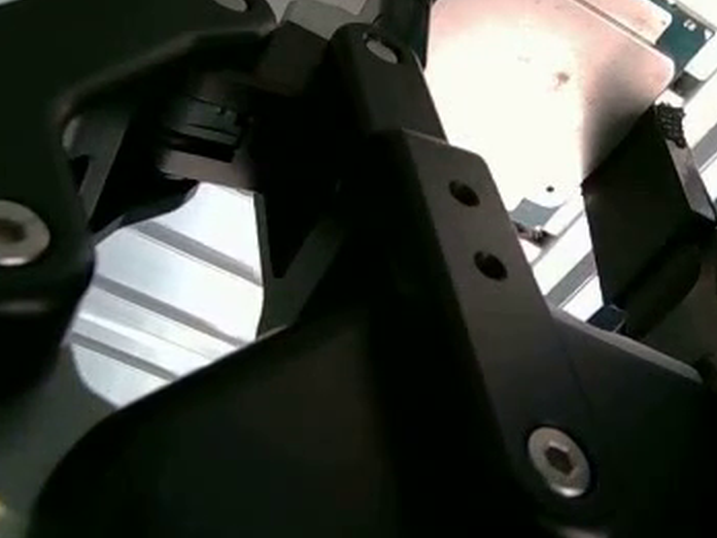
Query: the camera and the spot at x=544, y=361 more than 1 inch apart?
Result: yes
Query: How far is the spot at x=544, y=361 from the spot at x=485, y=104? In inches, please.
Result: 3.2 inches
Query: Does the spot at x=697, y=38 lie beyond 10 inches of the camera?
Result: no
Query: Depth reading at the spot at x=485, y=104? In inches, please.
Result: 5.8 inches
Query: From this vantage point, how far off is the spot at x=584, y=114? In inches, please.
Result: 5.8 inches
